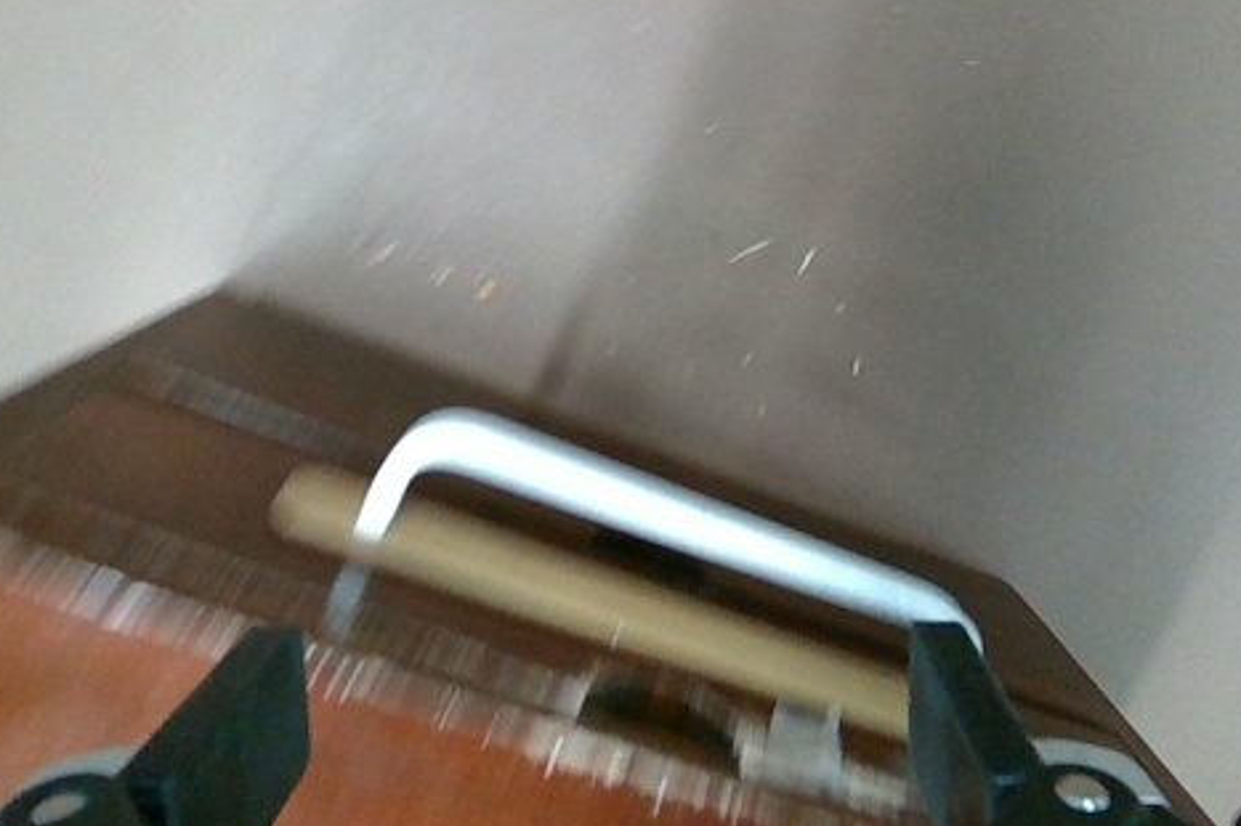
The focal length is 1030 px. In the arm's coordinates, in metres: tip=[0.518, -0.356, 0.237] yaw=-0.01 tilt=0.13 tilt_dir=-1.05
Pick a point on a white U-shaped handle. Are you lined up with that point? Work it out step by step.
White U-shaped handle: pixel (487, 450)
Where the gripper would land: (604, 470)
Gap right in the image: about -0.027 m
Gap up in the image: about 0.007 m
Image right, in the arm's axes = (cos(yaw), sin(yaw)) = (cos(-0.01), sin(-0.01)) = (1.000, -0.010)
Image up, in the arm's axes = (-sin(yaw), cos(yaw)) = (0.010, 1.000)
Move = gap right * image right + gap up * image up = -0.027 * (1.000, -0.010) + 0.007 * (0.010, 1.000) = (-0.027, 0.007) m
New position = tip + move = (0.518, -0.356) + (-0.027, 0.007) = (0.491, -0.349) m
Distance to move = sqrt((-0.027)^2 + 0.007^2) = 0.028 m
Lined up (within 0.02 m)? 0.028 >= 0.02, so no
